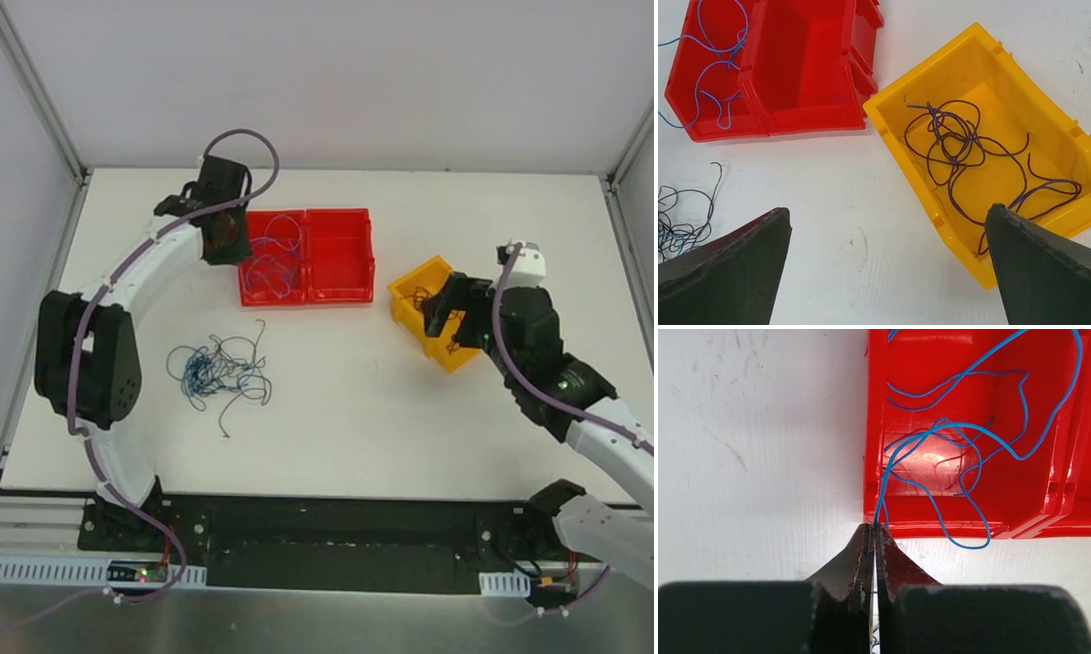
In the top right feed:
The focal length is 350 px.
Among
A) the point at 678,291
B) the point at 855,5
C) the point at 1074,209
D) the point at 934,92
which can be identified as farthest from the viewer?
the point at 855,5

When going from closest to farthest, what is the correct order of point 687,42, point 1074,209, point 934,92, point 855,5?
1. point 1074,209
2. point 934,92
3. point 855,5
4. point 687,42

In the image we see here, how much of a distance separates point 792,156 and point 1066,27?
0.325 m

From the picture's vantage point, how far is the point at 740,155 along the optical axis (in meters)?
0.453

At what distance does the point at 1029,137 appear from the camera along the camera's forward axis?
0.310 meters

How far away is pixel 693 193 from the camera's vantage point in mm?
465

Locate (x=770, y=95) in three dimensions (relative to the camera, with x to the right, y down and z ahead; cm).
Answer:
(-11.5, -7.5, 39.4)

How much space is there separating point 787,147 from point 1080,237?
323 millimetres

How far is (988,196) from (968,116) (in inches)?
3.32

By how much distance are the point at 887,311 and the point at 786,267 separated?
124mm

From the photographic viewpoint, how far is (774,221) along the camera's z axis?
13.1 cm

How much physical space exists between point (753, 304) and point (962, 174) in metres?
0.252

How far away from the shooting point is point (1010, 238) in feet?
0.386

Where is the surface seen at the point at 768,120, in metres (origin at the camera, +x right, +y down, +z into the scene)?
(-0.116, -0.046, 0.390)

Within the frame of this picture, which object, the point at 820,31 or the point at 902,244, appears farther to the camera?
the point at 820,31

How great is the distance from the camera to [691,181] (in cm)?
47.3

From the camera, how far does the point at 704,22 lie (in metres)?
0.463

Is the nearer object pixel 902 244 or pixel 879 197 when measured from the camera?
pixel 902 244

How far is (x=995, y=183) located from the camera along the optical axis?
1.026 feet

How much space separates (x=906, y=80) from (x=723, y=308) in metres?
0.240

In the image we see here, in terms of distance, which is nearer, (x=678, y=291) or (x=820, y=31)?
(x=678, y=291)

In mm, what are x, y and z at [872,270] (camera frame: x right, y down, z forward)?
(-1, 106, 339)

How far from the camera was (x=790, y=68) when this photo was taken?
0.429 m
